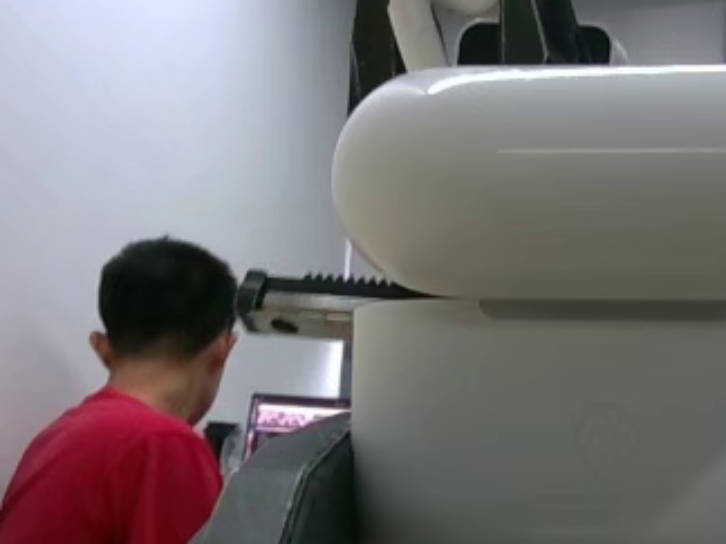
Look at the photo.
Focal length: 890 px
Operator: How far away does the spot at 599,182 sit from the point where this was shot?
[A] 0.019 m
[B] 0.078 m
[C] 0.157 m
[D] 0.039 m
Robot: B
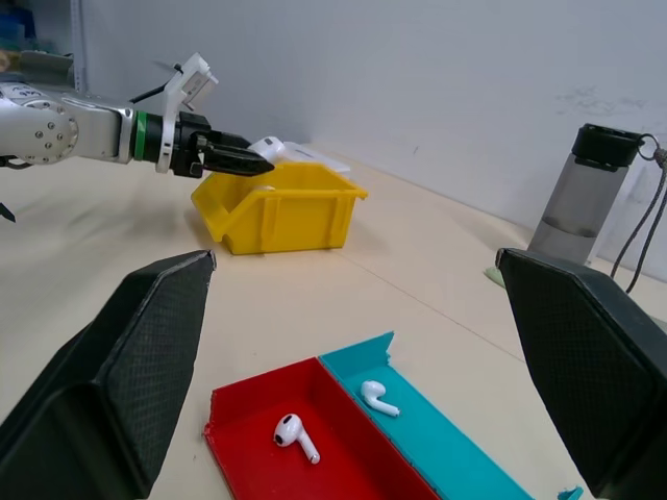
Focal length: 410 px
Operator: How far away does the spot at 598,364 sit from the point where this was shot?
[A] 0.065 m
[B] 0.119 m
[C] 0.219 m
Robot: A
